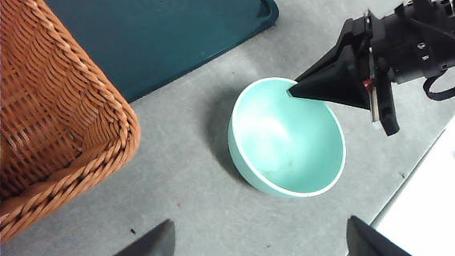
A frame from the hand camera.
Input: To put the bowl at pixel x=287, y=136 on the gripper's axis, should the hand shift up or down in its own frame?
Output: down
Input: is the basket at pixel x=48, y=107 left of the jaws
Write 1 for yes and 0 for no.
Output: 1
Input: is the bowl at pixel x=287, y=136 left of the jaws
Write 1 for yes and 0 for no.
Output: 0
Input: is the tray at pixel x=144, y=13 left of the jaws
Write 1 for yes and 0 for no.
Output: 1
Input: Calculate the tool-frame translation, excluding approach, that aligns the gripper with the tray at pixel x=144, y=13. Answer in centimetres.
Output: 12.4 left; 6.2 up
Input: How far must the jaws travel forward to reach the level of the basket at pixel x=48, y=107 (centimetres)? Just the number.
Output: 18.4
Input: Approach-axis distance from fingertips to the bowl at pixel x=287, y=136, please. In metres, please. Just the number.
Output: 0.264
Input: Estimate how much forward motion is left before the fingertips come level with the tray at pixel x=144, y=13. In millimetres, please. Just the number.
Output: 300
